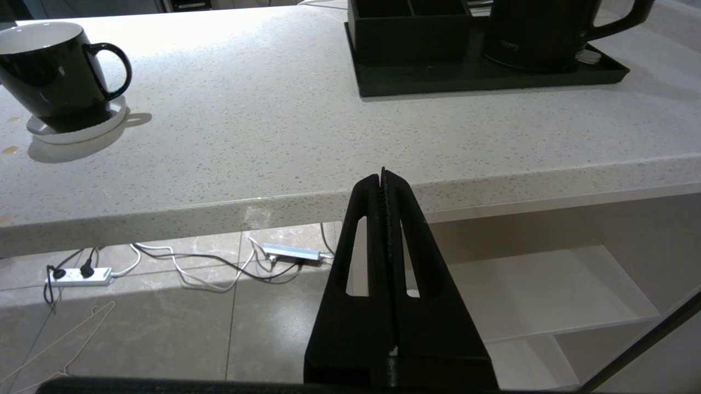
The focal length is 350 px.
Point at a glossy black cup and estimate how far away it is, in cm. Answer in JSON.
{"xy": [52, 77], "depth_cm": 34.1}
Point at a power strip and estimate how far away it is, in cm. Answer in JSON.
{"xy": [101, 279], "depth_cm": 129.0}
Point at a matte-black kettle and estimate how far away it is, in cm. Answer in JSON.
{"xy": [541, 30], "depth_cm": 44.0}
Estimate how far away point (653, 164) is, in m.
0.34
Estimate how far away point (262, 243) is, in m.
1.39
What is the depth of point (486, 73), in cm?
46.4
